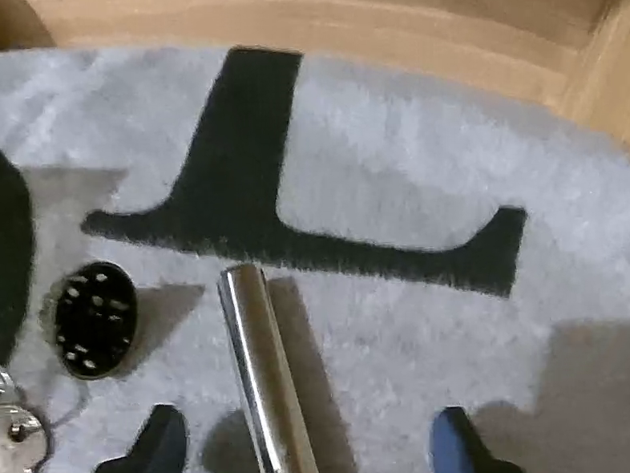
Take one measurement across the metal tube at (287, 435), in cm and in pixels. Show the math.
True size ≈ 1.5 cm
Edge pixels: (253, 445), (306, 431)
Size in the image = sqrt((306 - 253)^2 + (445 - 431)^2) = 55 px
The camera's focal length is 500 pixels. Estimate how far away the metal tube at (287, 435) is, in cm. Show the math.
Distance from the camera = focal length * true size / size in the image = 500 * 1.5 / 55 = 13.6 cm
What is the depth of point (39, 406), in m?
0.130
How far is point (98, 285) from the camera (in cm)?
13.3
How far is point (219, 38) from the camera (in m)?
0.283
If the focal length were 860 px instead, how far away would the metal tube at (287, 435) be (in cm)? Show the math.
Distance from the camera = focal length * true size / size in the image = 860 * 1.5 / 55 = 23.5 cm
